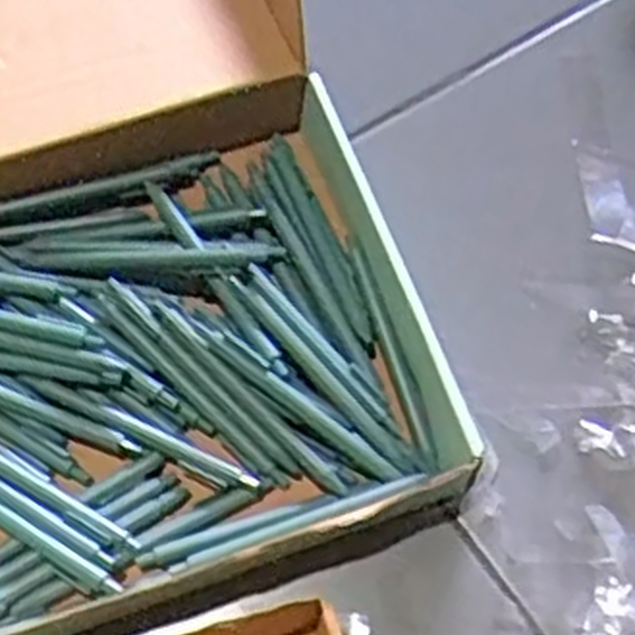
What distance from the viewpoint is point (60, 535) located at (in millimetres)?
533

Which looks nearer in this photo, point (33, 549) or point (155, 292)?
point (33, 549)

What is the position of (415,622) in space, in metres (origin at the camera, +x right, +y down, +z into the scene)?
(0.050, 0.154, 0.536)

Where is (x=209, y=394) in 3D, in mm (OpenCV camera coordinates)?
(-57, 41, 565)

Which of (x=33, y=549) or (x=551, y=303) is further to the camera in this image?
(x=551, y=303)

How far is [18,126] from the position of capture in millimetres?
608

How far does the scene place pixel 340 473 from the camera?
1.825 feet

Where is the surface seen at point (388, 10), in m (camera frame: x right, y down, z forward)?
(0.060, -0.257, 0.921)

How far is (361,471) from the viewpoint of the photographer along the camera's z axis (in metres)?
0.554

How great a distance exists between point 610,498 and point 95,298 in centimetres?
29.4

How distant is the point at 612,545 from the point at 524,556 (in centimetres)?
4.5

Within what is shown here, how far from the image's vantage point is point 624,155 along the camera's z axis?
65.9 cm

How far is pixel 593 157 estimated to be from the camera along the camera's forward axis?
652 millimetres

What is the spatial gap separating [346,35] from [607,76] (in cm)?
33.8

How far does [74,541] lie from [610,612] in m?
0.269

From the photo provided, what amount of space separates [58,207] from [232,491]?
19.4cm

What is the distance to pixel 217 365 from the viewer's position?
563 mm

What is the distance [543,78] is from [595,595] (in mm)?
326

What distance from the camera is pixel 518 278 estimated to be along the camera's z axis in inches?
24.34

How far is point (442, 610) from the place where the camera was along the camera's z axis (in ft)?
1.769
